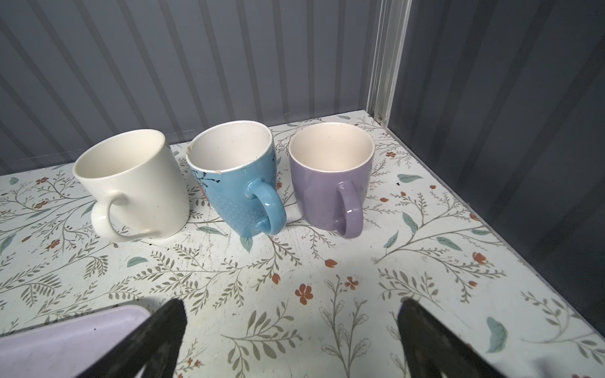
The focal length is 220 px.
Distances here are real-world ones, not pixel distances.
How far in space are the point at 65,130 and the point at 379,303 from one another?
0.59m

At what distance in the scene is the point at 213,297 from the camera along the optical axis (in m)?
0.21

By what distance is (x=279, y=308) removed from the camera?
198 millimetres

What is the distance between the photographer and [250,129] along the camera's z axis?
232mm

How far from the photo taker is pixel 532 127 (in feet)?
0.76

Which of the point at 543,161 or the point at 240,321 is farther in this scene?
the point at 543,161

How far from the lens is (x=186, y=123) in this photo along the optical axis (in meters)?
0.43

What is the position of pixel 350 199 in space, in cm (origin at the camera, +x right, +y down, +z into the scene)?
(4.0, 0.9, 18.9)

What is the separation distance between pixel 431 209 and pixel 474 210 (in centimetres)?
9.8

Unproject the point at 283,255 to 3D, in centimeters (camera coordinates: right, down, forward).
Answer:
(-2.2, 6.7, 23.6)

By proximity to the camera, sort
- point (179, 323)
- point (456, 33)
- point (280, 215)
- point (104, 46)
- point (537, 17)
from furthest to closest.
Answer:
point (104, 46) > point (456, 33) > point (537, 17) > point (280, 215) > point (179, 323)

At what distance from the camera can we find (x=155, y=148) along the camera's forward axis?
0.786ft

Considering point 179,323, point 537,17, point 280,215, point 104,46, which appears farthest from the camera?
point 104,46

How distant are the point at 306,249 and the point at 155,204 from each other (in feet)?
0.54

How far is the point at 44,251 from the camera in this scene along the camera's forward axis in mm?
254

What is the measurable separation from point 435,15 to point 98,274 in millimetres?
529

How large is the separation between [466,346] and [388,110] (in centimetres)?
47.1

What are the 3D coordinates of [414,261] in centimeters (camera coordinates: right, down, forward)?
(11.1, 6.7, 22.4)

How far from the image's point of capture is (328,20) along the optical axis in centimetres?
38.0

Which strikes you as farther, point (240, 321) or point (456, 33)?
point (456, 33)

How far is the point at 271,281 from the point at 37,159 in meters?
0.55

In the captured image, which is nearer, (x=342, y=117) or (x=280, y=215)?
(x=280, y=215)

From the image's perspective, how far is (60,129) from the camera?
15.31 inches
